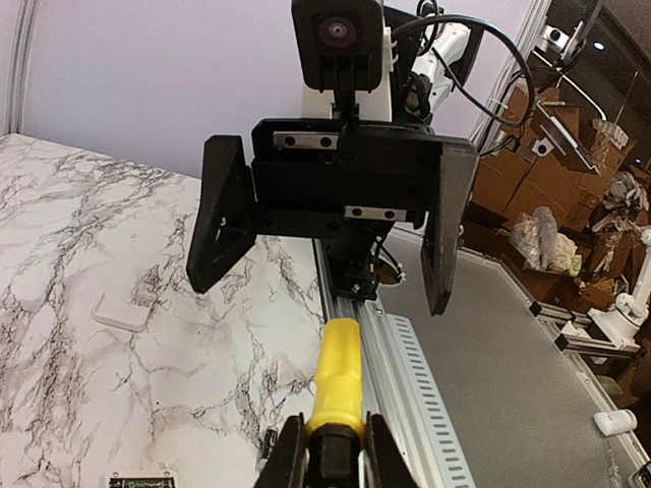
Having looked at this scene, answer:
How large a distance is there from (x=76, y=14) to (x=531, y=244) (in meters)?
2.148

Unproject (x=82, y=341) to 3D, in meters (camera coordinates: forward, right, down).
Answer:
(0.249, -0.226, 0.081)

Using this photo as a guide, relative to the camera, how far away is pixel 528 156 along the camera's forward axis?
0.755 m

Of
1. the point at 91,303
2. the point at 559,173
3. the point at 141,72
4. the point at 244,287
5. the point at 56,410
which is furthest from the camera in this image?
the point at 559,173

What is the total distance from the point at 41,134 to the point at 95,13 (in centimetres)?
29.2

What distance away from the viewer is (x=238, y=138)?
0.533ft

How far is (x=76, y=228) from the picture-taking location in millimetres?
366

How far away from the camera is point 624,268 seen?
249.4 cm

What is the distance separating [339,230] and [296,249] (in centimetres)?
34.4

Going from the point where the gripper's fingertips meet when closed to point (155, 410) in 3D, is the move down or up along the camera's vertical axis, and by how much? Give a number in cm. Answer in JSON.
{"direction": "down", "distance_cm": 7.4}

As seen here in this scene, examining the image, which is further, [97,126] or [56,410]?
[97,126]

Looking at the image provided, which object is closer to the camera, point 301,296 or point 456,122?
point 301,296

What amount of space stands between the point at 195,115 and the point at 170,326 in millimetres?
456

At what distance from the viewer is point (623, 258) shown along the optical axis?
244.2 centimetres

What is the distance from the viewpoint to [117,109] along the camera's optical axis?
1.845ft

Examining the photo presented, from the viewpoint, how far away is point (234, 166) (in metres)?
0.160

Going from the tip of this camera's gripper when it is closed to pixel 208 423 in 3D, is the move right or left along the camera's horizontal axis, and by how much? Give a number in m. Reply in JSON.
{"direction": "left", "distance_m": 0.101}

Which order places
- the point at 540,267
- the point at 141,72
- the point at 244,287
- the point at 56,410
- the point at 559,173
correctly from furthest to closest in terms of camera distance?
the point at 559,173
the point at 540,267
the point at 141,72
the point at 244,287
the point at 56,410

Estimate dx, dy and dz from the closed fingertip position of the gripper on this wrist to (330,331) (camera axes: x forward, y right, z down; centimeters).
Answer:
(4.9, -0.2, -1.9)

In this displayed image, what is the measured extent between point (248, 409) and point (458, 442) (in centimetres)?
21.9

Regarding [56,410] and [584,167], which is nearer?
[56,410]

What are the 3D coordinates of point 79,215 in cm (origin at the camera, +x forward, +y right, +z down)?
(38.9, -35.0, -5.1)

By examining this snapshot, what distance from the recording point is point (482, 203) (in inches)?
82.09

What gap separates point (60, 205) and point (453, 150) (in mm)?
503

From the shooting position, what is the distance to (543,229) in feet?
5.785

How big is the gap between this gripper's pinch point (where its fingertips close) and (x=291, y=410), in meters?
0.215

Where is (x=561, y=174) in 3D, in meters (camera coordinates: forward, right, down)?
(2.093, 1.684, -0.564)
